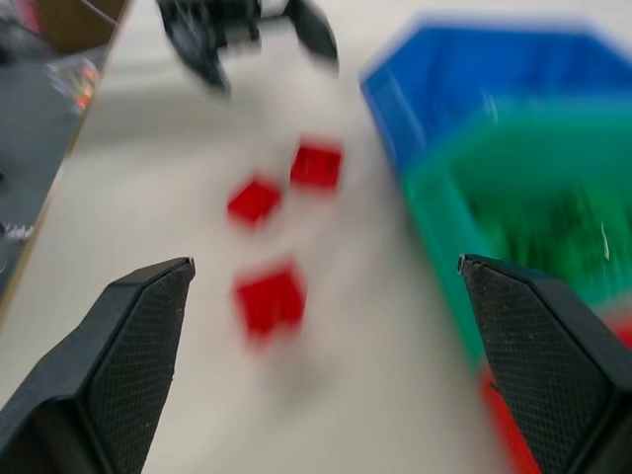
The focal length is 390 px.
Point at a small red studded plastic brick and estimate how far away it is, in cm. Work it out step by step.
Location: (253, 202)
Edges: (241, 187), (269, 215)
Size in pixels = sqrt((269 - 241)^2 + (215 - 187)^2) = 40 px
Real size: about 2.6 cm
Depth = focal length * real size / size in pixels = 390 * 2.6 / 40 = 25.4 cm
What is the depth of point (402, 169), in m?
0.246
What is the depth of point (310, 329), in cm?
21.2
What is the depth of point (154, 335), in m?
0.076
